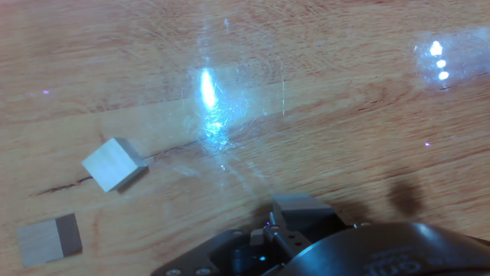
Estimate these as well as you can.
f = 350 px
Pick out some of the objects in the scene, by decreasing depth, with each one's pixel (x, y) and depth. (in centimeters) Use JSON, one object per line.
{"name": "wooden block", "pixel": [116, 162], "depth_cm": 25.9}
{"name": "wooden block", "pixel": [59, 238], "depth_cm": 25.5}

